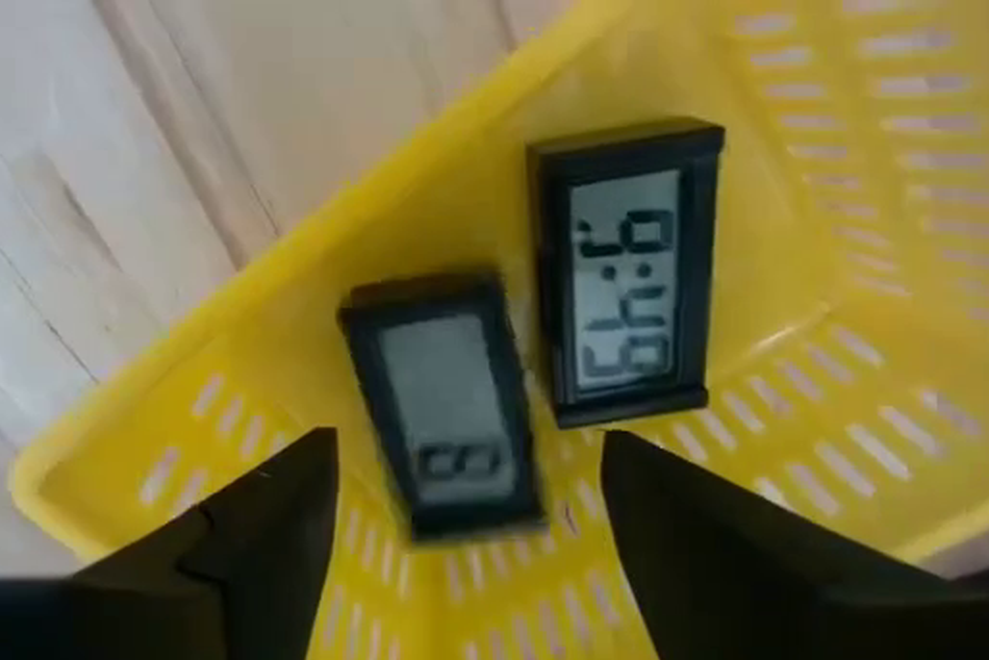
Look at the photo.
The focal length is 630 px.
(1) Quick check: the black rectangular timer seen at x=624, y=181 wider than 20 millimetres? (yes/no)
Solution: yes
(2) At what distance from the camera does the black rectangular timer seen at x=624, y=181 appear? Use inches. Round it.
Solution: 5 inches
